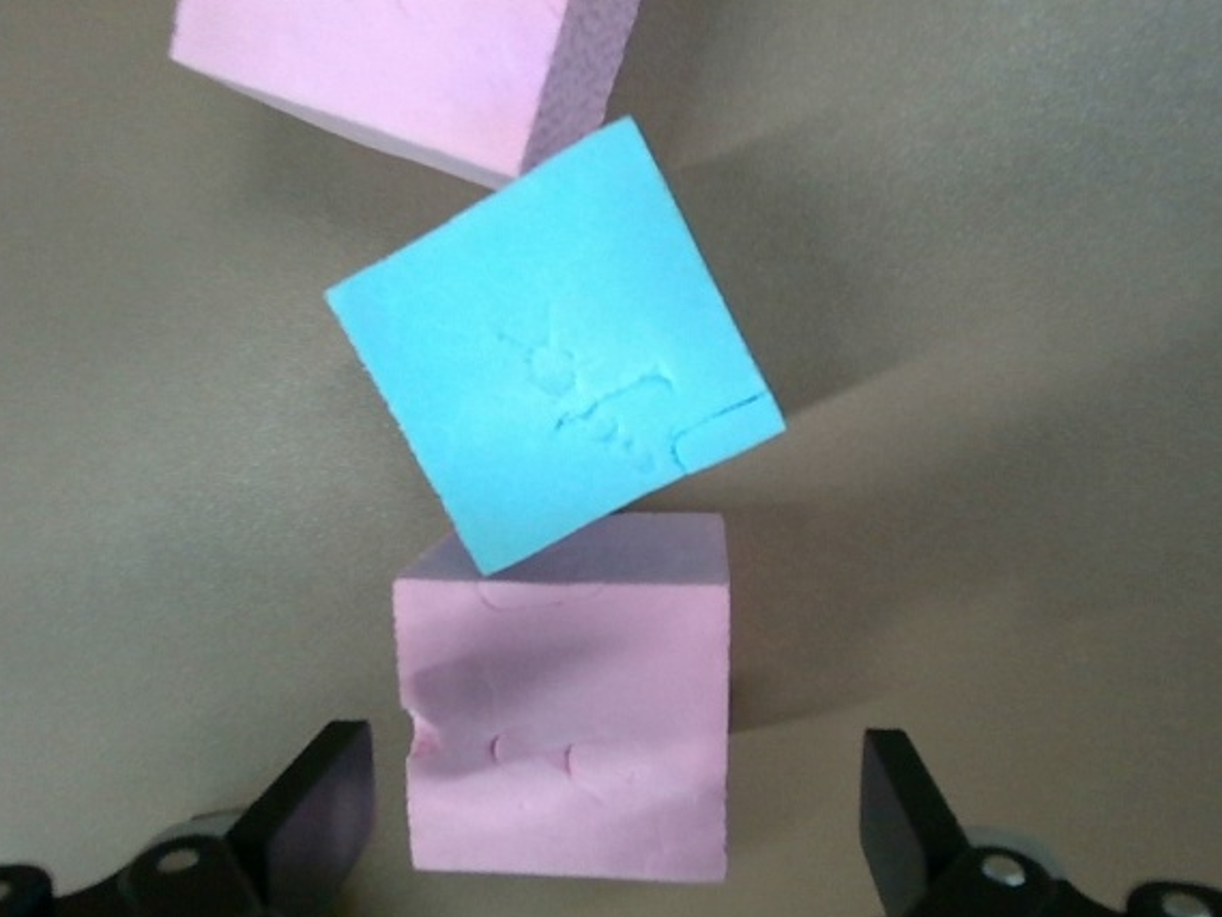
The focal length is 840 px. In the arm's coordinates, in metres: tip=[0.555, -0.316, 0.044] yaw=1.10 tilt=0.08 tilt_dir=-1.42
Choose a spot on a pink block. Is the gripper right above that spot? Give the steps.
Pink block: at (574, 718)
Spot straight below the gripper: (618, 772)
Gap right in the picture ≈ -0.006 m
Gap up in the picture ≈ 0.015 m
Picture right, in the arm's axes = (cos(yaw), sin(yaw)) = (cos(1.10), sin(1.10)) = (0.454, 0.891)
Picture up, in the arm's axes = (-sin(yaw), cos(yaw)) = (-0.891, 0.454)
Move = gap right * picture right + gap up * picture up = -0.006 * (0.454, 0.891) + 0.015 * (-0.891, 0.454) = (-0.016, 0.001) m
Target = tip + move = (0.555, -0.316) + (-0.016, 0.001) = (0.539, -0.315) m
Length of the move = sqrt((-0.016)^2 + 0.001^2) = 0.016 m
Lined up (within 0.02 m)? 0.016 < 0.02, so yes
